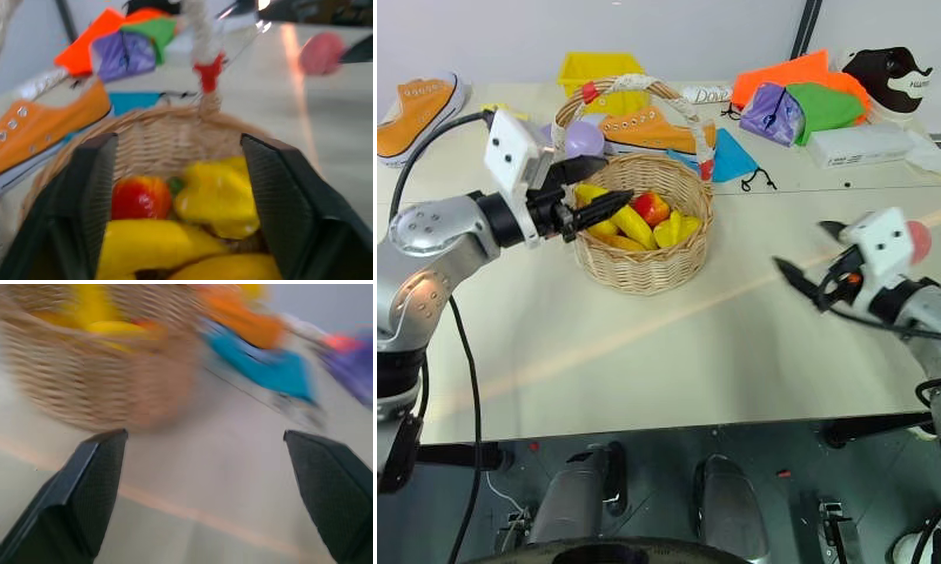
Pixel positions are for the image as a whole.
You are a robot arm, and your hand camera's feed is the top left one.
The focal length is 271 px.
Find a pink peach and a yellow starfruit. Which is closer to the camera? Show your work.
Pink peach: at (320, 53), depth ~ 43.1 cm
Yellow starfruit: at (220, 197), depth ~ 21.2 cm
Depths: 21.2 < 43.1
Answer: yellow starfruit
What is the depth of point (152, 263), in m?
0.192
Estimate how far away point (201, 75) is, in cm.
21.3
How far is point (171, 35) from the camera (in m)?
0.611
